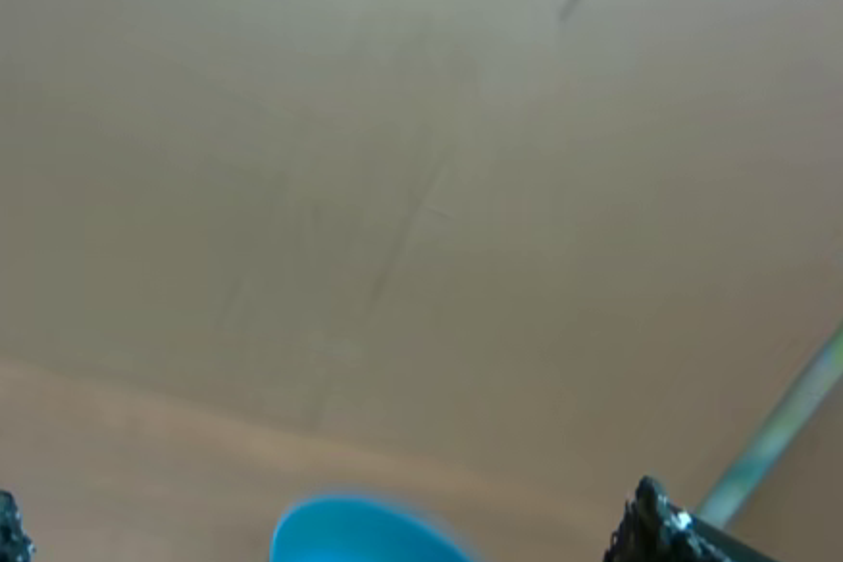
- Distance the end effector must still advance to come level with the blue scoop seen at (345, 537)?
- 25.1 cm
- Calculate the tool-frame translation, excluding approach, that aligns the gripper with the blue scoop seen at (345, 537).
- 0.9 cm right, then 26.5 cm down
